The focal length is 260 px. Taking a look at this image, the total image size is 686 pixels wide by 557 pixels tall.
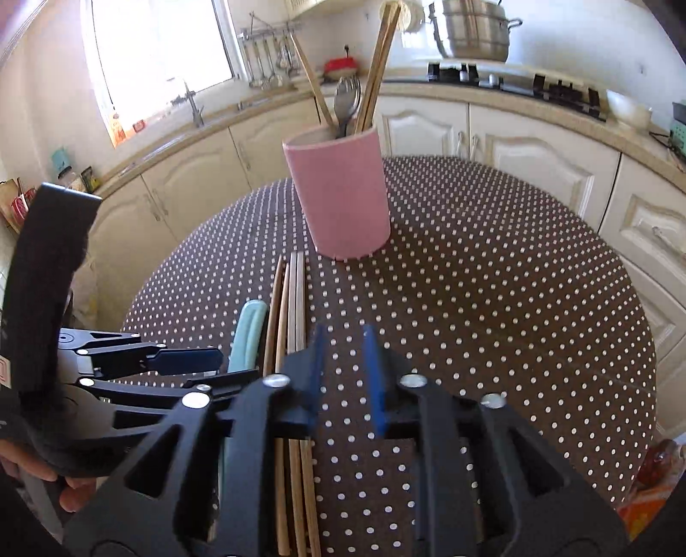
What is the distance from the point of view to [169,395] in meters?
0.090

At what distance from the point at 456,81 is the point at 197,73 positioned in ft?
4.952

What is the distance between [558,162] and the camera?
0.404 meters

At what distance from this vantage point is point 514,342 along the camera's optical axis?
0.507 ft

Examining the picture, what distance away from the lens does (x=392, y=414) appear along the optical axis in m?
0.068

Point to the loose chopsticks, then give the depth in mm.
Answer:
(296, 300), 217 mm

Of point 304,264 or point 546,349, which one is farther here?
point 304,264

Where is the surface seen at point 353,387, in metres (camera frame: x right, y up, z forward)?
(0.006, -0.081, 0.160)

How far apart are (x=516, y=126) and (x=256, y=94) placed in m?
1.517

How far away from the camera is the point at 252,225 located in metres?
0.335

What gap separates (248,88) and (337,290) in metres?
1.677

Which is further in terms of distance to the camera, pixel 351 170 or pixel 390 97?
pixel 390 97

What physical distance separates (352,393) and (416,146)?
807 mm

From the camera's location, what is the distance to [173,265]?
30.7 cm

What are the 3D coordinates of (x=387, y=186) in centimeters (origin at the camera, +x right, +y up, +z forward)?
(5.8, 10.4, 34.0)

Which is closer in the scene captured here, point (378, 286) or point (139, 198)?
point (378, 286)

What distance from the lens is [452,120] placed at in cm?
59.6

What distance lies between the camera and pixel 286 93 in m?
1.411
